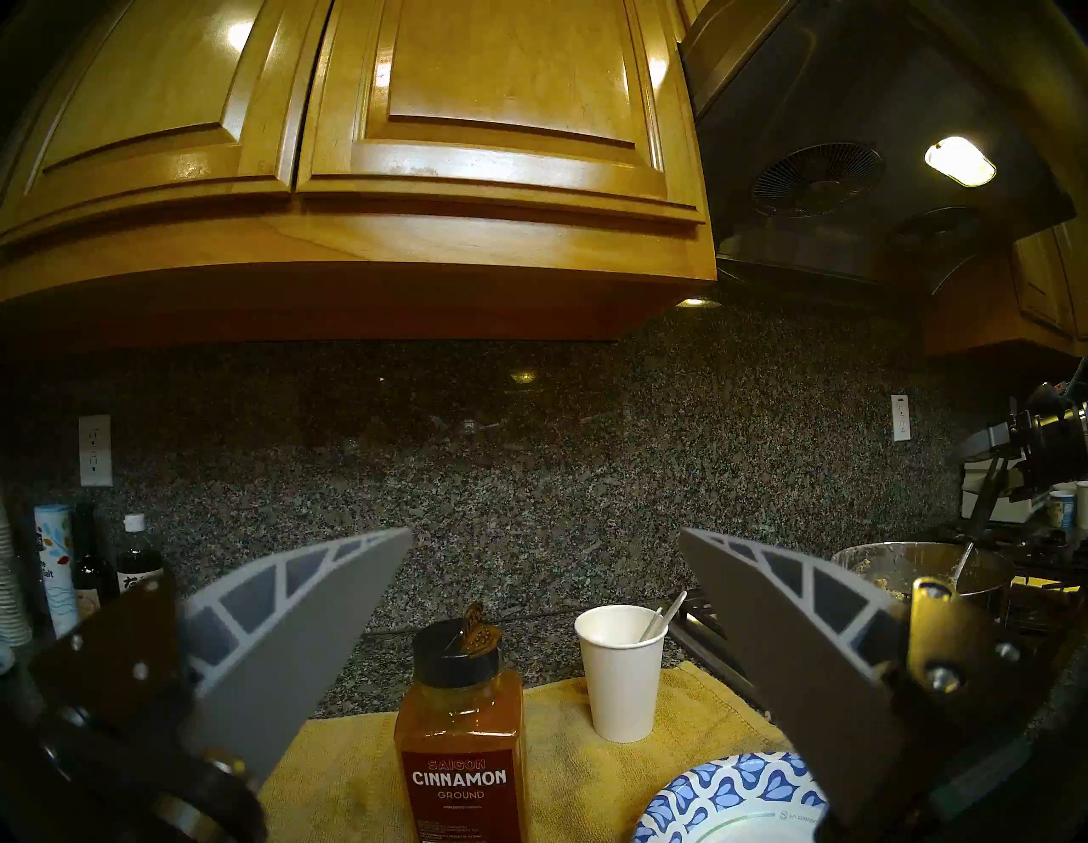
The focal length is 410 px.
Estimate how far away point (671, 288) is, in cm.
47.1
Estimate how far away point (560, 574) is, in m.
0.67
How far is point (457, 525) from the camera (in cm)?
63.8
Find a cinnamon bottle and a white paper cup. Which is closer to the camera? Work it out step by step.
Cinnamon bottle: at (459, 739), depth ≈ 21.1 cm
White paper cup: at (621, 666), depth ≈ 34.2 cm
Depths: 21.1 < 34.2
Closer to the camera: cinnamon bottle
